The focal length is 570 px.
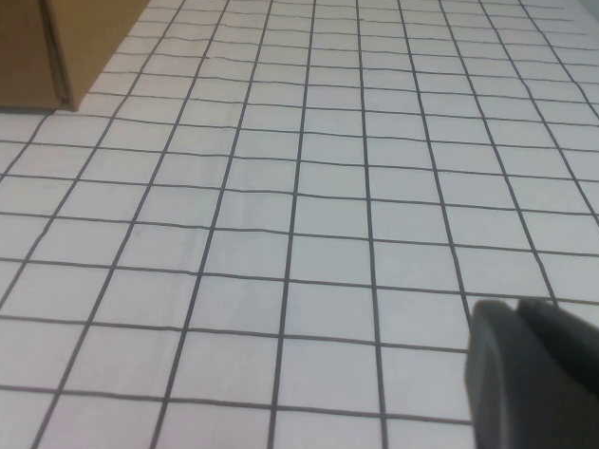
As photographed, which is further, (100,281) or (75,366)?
(100,281)

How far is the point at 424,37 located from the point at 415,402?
1.395ft

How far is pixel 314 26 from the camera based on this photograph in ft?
1.947

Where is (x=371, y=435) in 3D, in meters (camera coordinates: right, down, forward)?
(0.030, 0.089, 0.243)

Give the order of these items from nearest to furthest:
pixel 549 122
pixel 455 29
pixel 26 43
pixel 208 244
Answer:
pixel 208 244, pixel 26 43, pixel 549 122, pixel 455 29

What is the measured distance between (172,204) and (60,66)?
149 millimetres

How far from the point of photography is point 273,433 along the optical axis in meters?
0.242

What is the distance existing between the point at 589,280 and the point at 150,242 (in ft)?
0.812

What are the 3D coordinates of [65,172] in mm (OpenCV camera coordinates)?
(-154, -35, 380)

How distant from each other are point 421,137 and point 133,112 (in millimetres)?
220

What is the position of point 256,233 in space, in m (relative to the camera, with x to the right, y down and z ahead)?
(-0.025, 0.006, 0.340)

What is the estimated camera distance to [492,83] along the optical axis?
1.669 feet

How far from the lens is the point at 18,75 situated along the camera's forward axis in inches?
16.34

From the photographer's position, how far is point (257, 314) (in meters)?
0.292

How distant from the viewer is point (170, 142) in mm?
413

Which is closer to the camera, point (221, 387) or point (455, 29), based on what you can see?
point (221, 387)

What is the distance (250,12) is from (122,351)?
1.472ft

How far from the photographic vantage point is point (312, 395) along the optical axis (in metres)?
0.257

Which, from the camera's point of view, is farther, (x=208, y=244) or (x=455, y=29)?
(x=455, y=29)

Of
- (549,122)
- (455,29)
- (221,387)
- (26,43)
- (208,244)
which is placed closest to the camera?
(221,387)

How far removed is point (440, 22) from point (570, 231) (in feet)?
1.110

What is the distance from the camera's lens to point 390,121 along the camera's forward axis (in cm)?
44.9

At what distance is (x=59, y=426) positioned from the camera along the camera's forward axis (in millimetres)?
240
